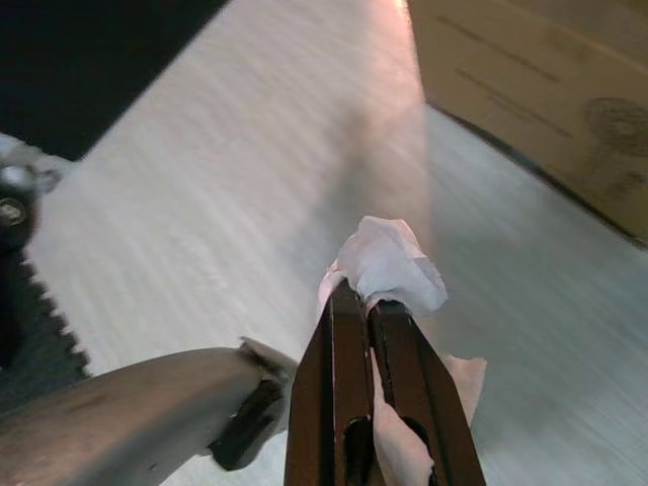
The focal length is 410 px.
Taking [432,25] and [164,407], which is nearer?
[164,407]

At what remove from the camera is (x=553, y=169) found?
499 millimetres

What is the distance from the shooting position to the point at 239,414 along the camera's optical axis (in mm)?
315

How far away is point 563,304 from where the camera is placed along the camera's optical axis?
51.7 centimetres

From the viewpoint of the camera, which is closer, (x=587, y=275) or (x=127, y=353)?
(x=587, y=275)

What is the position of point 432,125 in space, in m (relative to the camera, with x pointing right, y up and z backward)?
(0.171, 0.179, -0.654)

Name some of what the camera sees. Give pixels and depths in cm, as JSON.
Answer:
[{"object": "crumpled paper", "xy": [390, 267], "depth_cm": 9.5}]

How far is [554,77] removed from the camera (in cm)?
36.0

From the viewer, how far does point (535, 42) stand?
339 millimetres

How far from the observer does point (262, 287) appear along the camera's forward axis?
67.2 centimetres

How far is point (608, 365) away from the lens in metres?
0.484

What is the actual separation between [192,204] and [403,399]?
756mm

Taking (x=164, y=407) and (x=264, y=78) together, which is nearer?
(x=164, y=407)

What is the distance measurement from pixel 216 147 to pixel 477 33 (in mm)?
541

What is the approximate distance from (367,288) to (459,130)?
0.604 metres

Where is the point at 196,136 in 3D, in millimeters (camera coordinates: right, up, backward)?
(-256, 201, -813)

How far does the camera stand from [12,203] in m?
0.803

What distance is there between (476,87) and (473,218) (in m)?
0.190
